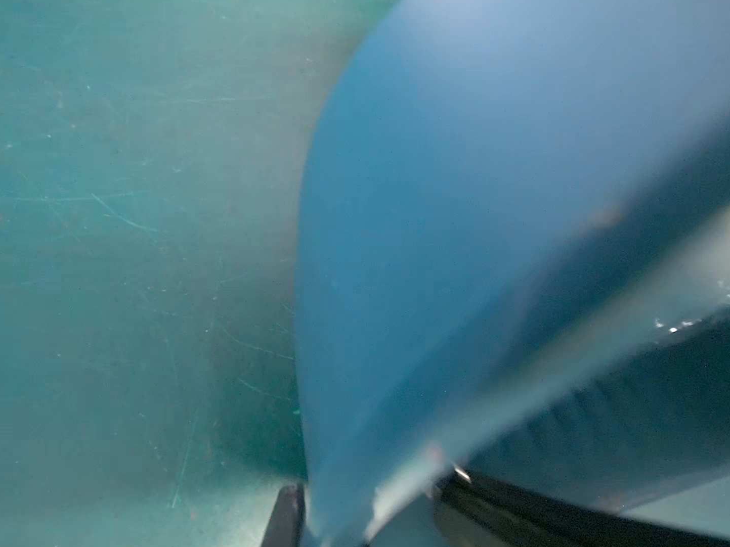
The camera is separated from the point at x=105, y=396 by 11.3 cm.
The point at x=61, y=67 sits 13.4 cm from the camera.
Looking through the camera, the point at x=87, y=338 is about 11.5 cm away.
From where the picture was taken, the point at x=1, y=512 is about 9.5 cm away.
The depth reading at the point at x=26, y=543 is 9.5 cm.
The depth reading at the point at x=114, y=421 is 11.2 cm.
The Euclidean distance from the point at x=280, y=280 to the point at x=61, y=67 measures 12.9 cm.
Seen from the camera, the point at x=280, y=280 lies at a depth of 14.5 cm.
